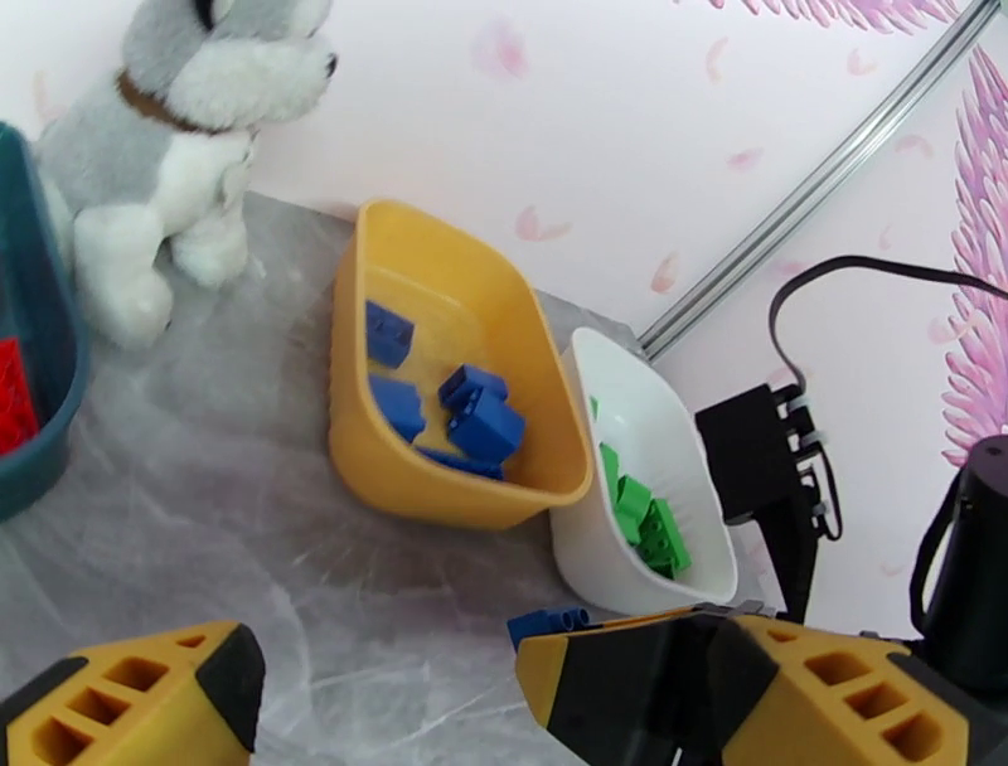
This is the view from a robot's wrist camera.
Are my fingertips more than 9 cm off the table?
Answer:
Yep.
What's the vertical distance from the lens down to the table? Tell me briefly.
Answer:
The lens's height over the table is 23.5 cm.
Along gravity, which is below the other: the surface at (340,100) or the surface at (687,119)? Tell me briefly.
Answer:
The one that's lower is the surface at (340,100).
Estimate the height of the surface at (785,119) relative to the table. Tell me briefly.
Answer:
The surface at (785,119) is 36.3 cm above the table.
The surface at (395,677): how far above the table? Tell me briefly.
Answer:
The surface at (395,677) is 0.0 cm above the table.
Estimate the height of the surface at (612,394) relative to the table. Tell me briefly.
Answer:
The surface at (612,394) is 2.3 cm above the table.
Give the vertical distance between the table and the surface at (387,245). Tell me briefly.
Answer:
The surface at (387,245) is 3.0 cm above the table.
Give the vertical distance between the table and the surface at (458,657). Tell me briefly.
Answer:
Measured up from the table, the surface at (458,657) is at 0.0 cm.
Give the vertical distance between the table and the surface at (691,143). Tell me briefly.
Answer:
Measured up from the table, the surface at (691,143) is at 24.7 cm.
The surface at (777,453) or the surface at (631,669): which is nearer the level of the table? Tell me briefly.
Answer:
Of the surface at (777,453) and the surface at (631,669), the surface at (631,669) is lower.
